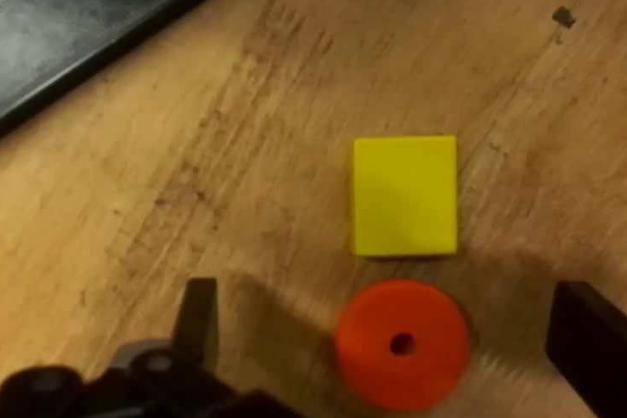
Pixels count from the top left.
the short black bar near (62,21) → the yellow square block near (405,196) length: 99 mm
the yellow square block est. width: 28 mm
